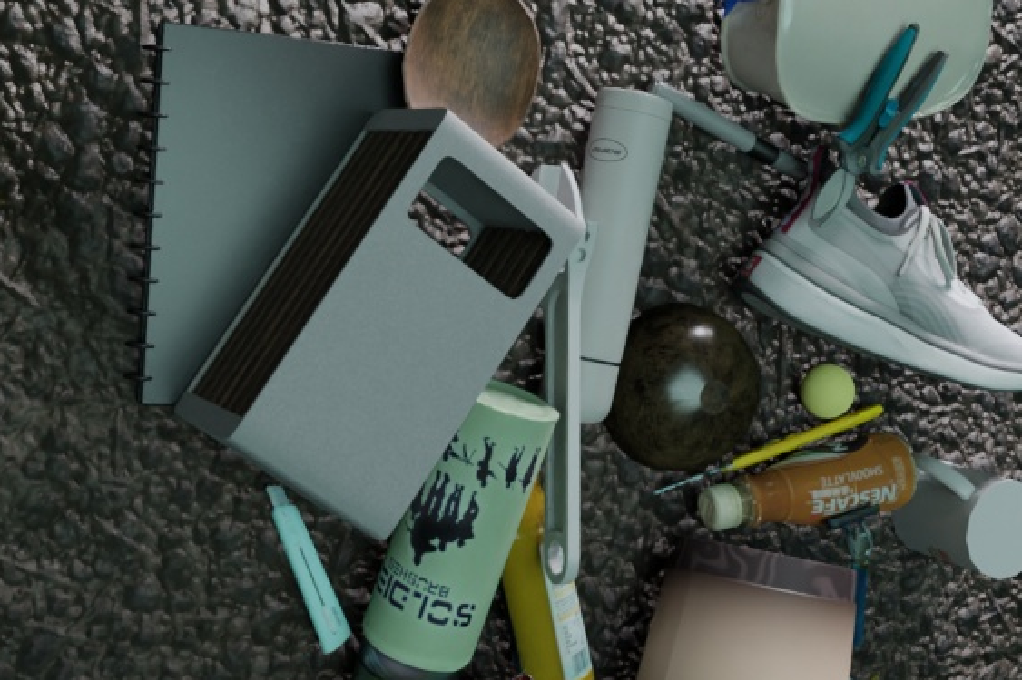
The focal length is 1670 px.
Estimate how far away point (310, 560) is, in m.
1.07
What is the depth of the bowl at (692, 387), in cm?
116.9
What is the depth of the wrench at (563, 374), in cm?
108.8
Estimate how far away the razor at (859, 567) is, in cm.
124.2
